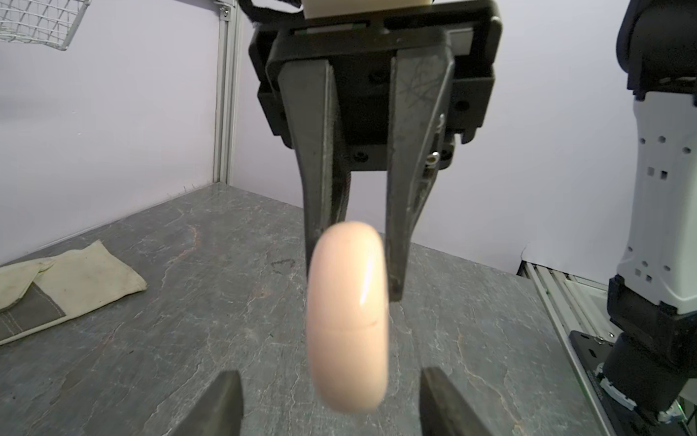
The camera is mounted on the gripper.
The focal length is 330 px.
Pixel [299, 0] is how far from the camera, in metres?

0.125 m

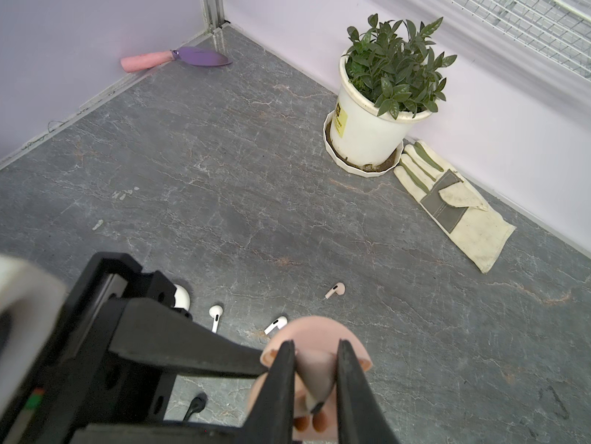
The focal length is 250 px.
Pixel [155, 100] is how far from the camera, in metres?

0.479 m

